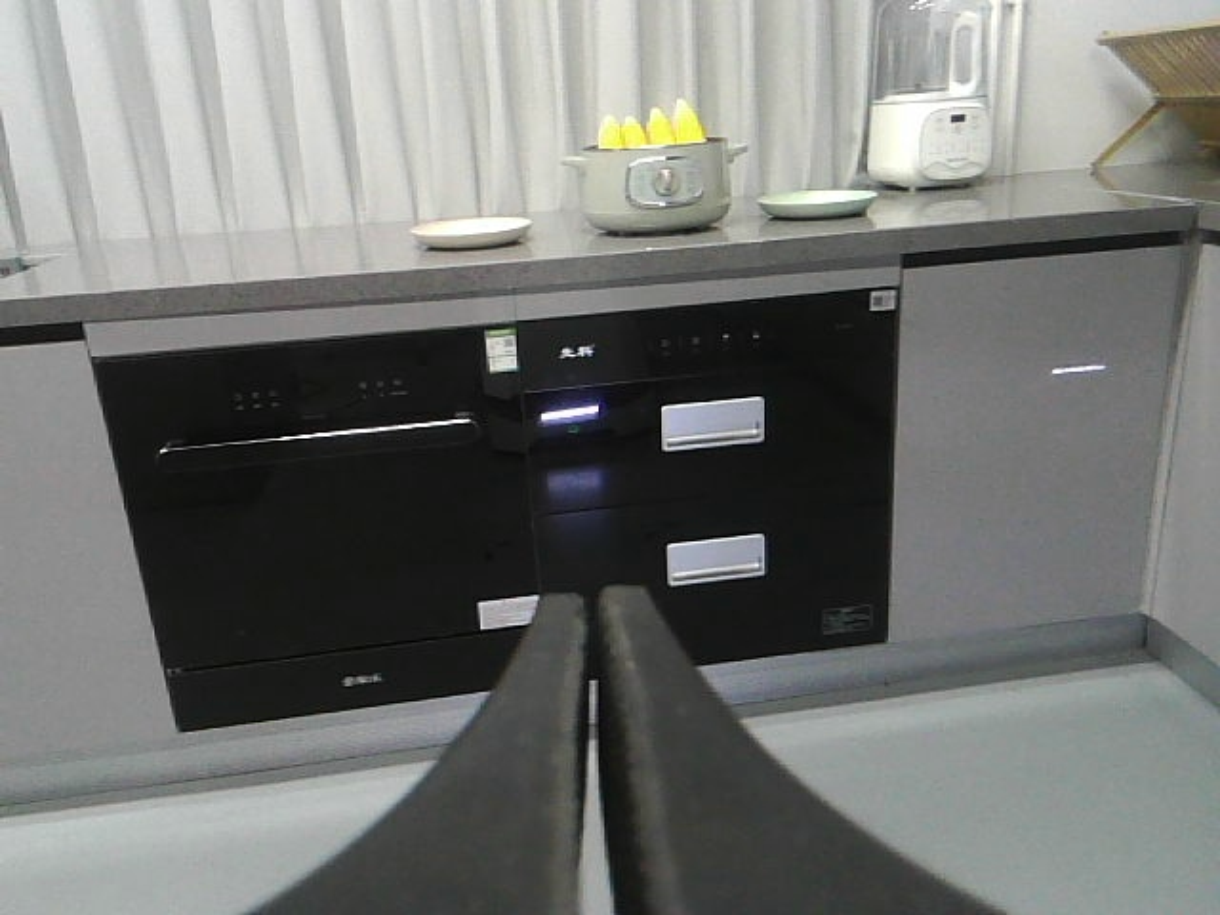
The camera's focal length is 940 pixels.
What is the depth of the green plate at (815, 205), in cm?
149.9
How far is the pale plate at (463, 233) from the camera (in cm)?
146.8
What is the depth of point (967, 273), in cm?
144.1
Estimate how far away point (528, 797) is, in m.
0.07
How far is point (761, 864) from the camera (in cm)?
6.3
